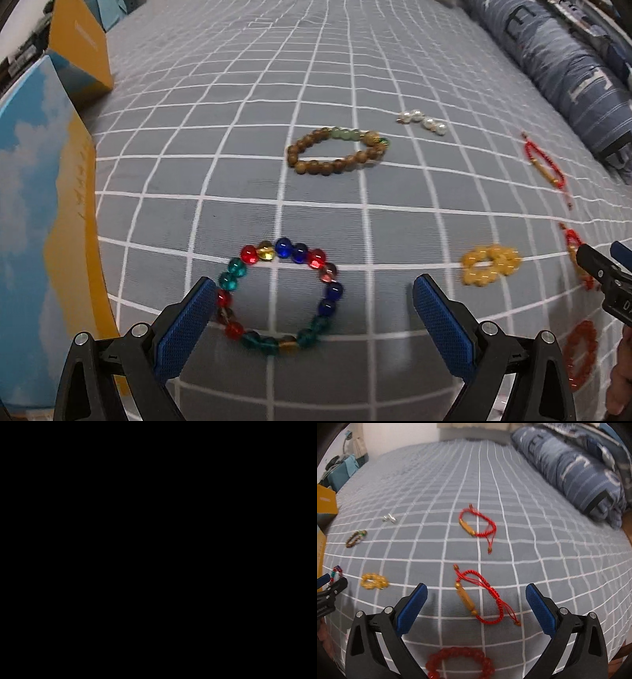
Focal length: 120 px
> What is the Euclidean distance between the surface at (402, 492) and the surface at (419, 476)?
Around 0.123 m, point to point.
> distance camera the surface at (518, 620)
The depth is 0.125 m.
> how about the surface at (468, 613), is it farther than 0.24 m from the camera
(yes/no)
no
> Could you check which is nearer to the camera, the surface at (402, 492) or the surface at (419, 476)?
It's the surface at (402, 492).
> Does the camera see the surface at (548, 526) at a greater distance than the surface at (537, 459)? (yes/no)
no
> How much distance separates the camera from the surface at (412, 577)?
I'd estimate 0.142 m.
